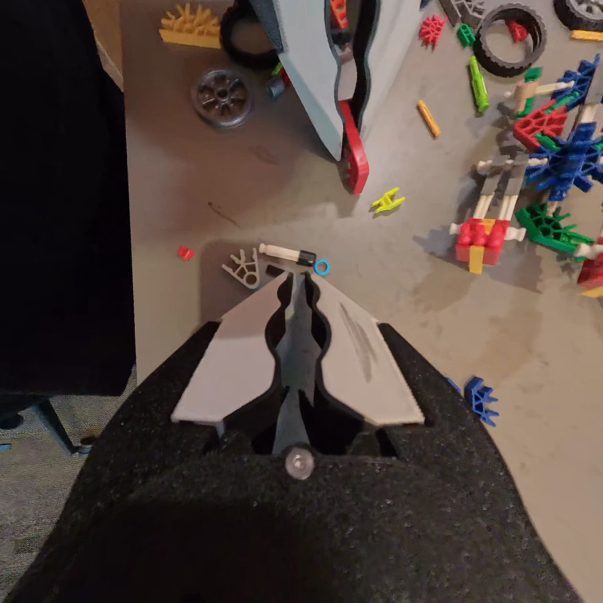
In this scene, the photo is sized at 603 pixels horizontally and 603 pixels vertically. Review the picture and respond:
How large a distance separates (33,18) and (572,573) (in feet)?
1.351

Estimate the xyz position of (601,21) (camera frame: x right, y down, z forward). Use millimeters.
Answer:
(207, -193, 174)

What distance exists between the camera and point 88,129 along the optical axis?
14.7 centimetres

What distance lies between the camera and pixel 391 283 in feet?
0.521

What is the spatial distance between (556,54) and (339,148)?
0.590 ft

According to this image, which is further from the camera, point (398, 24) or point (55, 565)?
point (398, 24)

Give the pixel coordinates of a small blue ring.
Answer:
(322,267)

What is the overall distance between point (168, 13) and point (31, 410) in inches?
58.18

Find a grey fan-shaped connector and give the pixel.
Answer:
(243,269)

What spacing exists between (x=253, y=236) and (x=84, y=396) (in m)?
1.294

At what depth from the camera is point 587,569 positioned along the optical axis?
0.477 feet

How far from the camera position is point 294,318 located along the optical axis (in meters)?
0.154

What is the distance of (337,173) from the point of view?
0.539 feet

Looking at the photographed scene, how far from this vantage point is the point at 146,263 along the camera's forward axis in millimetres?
154

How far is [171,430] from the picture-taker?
6.1cm

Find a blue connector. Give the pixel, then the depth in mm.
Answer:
(481, 403), 148 mm

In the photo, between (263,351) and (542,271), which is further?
(542,271)

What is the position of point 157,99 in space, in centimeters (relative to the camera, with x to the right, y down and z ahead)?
(-9.3, -13.0, 16.3)

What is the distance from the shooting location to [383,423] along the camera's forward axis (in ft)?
0.206

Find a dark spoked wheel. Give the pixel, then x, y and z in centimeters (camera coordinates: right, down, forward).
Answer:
(223, 98), at (-4.9, -12.8, 15.9)

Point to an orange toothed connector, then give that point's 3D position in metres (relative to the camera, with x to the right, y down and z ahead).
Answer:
(191, 27), at (-0.072, -0.177, 0.164)

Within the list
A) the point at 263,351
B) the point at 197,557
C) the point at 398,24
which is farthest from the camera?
the point at 398,24
